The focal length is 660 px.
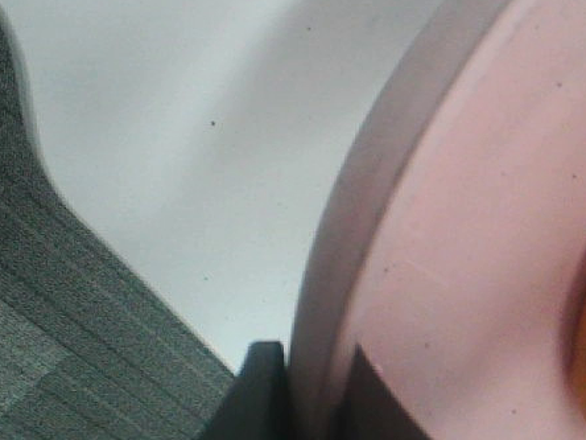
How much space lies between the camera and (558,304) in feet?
0.47

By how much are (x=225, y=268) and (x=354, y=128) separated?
0.07 meters

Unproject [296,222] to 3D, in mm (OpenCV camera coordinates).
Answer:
(1, 1, 241)

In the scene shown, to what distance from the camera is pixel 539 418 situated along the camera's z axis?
14.7cm

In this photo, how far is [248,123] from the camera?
0.21 metres

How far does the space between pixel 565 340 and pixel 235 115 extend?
0.384 ft

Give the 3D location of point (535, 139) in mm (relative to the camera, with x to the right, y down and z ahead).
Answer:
(44, -15, 120)

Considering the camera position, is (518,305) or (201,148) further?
(201,148)

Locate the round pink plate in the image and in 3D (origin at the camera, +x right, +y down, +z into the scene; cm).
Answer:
(461, 226), at (3.1, 0.1, 12.0)

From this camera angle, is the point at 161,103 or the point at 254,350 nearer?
the point at 254,350

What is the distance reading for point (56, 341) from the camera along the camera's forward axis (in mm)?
918

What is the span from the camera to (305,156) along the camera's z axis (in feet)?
0.76

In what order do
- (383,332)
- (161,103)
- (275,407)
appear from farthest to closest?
(161,103), (383,332), (275,407)

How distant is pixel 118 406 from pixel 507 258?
38.50 inches

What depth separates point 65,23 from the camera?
6.79 inches

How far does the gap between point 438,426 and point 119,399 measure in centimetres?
95.3

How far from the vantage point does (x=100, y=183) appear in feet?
0.64

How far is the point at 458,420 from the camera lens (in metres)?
0.14
